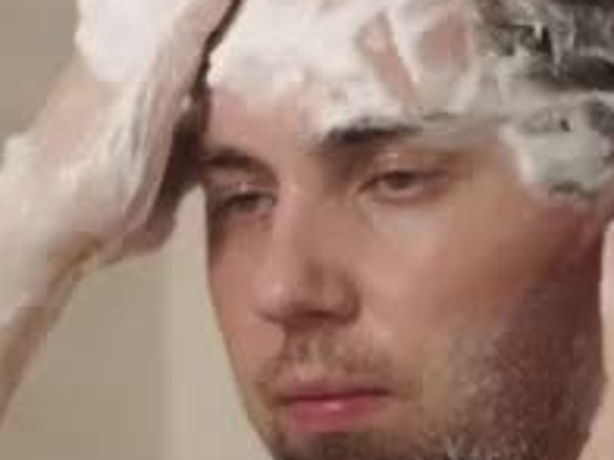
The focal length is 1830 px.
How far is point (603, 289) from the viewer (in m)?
0.75

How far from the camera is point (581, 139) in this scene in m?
0.80

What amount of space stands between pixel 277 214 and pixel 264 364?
0.07 meters

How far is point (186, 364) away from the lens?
108cm

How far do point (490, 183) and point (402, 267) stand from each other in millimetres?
56

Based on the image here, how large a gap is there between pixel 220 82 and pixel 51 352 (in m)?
0.26

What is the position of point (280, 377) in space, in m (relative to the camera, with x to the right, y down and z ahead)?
(-0.01, 0.07, 0.87)

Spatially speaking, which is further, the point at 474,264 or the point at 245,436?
the point at 245,436

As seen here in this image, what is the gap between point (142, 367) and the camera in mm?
1090

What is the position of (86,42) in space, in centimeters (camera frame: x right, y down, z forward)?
(-11, -9, 89)

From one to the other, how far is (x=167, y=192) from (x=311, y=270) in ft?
0.28

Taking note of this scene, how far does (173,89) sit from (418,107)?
0.39 feet

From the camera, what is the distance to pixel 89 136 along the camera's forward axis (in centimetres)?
86

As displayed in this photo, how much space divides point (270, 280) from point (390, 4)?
14 centimetres

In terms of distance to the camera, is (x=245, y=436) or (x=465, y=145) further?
(x=245, y=436)

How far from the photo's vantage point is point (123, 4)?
886mm

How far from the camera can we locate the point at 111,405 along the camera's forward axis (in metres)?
1.09

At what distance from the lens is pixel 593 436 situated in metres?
0.73

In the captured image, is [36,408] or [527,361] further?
[36,408]

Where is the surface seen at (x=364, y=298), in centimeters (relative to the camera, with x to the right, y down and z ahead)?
(3, 3, 85)

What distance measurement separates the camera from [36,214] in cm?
85
